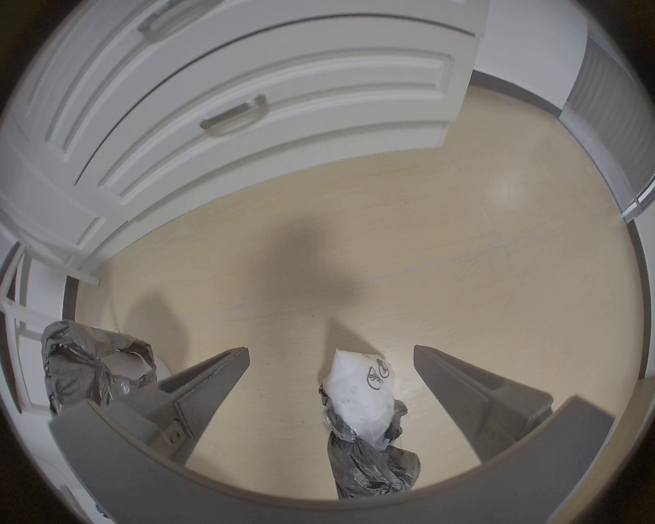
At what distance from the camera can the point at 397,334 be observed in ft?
0.74

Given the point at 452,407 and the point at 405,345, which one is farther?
the point at 405,345

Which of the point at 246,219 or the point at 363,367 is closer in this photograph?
the point at 363,367

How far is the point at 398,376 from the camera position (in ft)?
0.67

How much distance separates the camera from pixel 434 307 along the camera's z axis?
0.23 metres

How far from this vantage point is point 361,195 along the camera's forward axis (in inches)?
12.17

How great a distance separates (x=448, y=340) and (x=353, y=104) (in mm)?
386

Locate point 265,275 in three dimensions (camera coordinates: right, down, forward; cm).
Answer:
(-10.3, 2.1, 28.2)

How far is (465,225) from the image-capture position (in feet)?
0.87

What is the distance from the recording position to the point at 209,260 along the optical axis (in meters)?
0.31

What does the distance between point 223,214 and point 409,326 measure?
0.41 meters

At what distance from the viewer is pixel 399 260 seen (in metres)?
0.26

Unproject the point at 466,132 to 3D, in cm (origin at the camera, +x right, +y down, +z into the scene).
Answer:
(40.0, -37.5, 35.3)

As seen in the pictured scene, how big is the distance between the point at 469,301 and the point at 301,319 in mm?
258

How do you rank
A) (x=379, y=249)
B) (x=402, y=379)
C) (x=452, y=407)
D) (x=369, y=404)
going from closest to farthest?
(x=452, y=407) < (x=369, y=404) < (x=402, y=379) < (x=379, y=249)

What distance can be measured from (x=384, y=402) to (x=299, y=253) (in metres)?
0.23

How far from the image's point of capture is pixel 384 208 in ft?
0.97

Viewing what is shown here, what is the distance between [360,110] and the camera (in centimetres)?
23.2

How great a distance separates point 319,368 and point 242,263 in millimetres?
214

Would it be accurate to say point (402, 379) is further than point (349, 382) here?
Yes

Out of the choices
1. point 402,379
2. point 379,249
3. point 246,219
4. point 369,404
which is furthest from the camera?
point 246,219

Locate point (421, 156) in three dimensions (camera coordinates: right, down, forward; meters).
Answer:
(0.209, -0.236, 0.329)

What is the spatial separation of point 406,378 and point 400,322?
7.8cm
